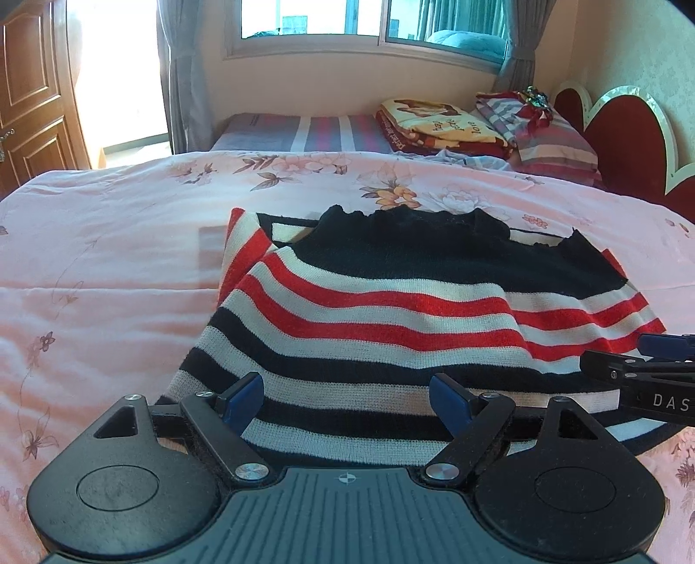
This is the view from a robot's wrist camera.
Of the pink floral bedspread at (130, 260) and the knitted sweater at (390, 304), the lower depth value goes to the knitted sweater.
As far as I can tell, pixel (294, 297) is 0.233 metres from the camera.
Of pixel (97, 173) and pixel (449, 290), the more remote from the camera is pixel (97, 173).
Comparing pixel (545, 158) with pixel (209, 228), the object at greater depth is pixel (545, 158).
From where the picture was taken, pixel (86, 371) is about 0.181 metres away.
Seen from the camera, pixel (351, 38) lies at a depth of 1.296 metres.
